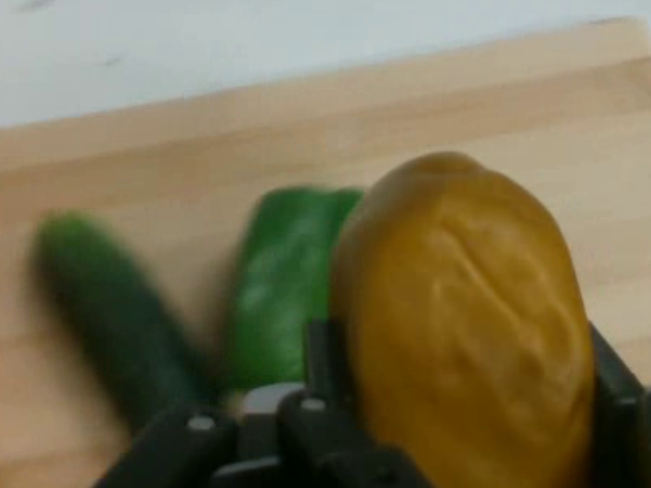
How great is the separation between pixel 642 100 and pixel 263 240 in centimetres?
19.3

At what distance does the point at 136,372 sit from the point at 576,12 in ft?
0.863

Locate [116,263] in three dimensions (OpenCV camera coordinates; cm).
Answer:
(-7.7, 0.7, 35.6)

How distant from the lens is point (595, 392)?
0.157 meters

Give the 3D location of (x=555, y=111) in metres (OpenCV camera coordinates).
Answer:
(0.099, -0.057, 0.425)

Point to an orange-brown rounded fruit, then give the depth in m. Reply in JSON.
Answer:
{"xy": [466, 332], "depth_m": 0.152}

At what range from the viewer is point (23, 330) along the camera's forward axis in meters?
0.379

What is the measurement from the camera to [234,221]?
39.8cm

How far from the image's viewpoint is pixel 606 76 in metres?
0.432

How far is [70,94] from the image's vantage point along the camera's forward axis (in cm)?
42.2

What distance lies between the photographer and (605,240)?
409mm

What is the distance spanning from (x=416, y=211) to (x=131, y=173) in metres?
0.259

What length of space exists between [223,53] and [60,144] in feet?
0.277

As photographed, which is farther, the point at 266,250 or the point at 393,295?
the point at 266,250

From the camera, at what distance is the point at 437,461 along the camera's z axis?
149mm

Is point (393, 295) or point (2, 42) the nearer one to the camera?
point (393, 295)

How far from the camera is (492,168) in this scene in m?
0.414

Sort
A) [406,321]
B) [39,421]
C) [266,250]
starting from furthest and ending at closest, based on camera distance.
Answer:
[39,421]
[266,250]
[406,321]
